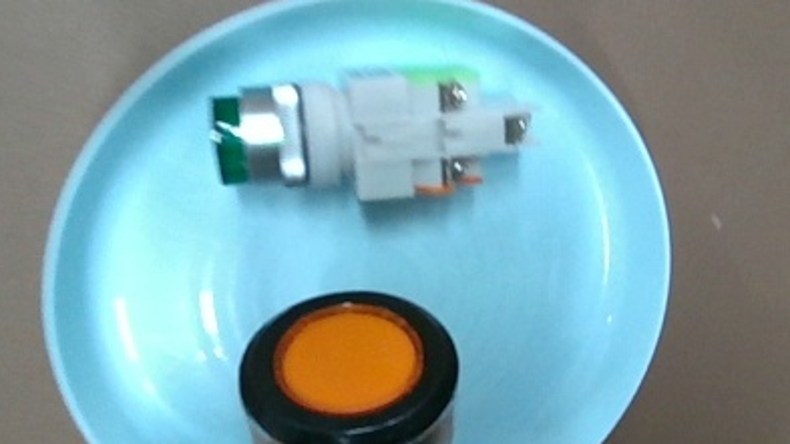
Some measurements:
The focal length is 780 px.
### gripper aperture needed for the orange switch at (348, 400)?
about 24 mm

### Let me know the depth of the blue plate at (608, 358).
about 262 mm

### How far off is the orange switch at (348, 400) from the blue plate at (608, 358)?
about 161 mm

